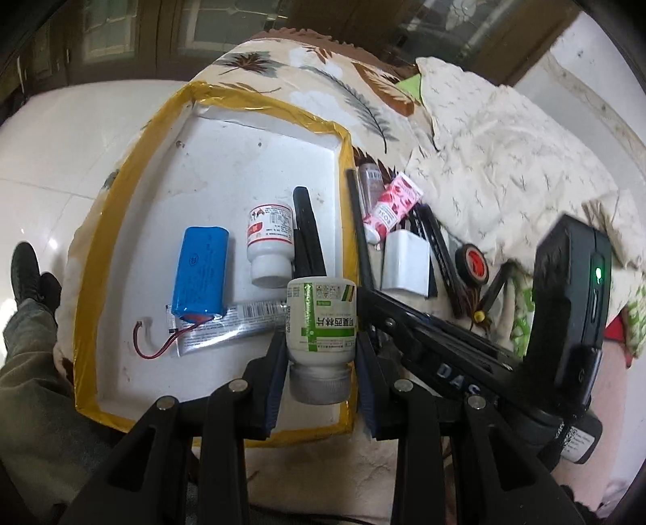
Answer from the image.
Turning the picture 90 degrees clockwise into portrait, which half would hold the silver tube, the bottom or top?

top

Would it be a mistake to say the silver tube is farther from the camera than the green-labelled white bottle at (321,319)?

no

Picture a shutter sliding up over the image from the bottom. Which gets covered first: the silver tube or the small white pill bottle at (269,242)?

the silver tube

Using pixel coordinates with the origin at the top-left corner, does the blue battery pack have a larger x value than the green-labelled white bottle at (321,319)?

no

Which way would a fan aimed from the green-labelled white bottle at (321,319) at the blue battery pack push the air, left or right as seen by the camera?

left

If this scene were split into depth-ordered layers for compositing, would the layer for the green-labelled white bottle at (321,319) sit above the layer for the blue battery pack?

yes

